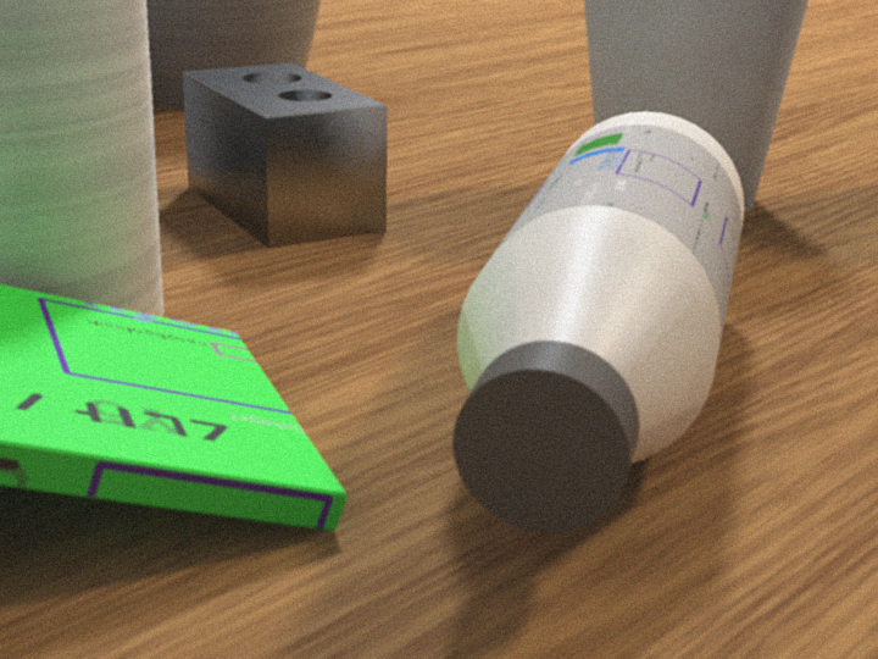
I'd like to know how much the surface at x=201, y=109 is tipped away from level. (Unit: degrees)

90°

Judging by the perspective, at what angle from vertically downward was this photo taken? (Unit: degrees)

68°

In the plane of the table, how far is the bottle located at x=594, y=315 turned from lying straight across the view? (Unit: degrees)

75°

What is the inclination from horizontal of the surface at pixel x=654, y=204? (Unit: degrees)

20°

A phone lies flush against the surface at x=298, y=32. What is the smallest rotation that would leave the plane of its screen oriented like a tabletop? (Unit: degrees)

78°

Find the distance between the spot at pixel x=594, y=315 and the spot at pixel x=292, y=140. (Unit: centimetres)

17.7 cm

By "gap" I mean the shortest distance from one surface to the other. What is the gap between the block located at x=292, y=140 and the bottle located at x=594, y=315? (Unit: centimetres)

6.6 cm

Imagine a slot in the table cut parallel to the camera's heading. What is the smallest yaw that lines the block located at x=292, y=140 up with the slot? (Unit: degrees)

29°

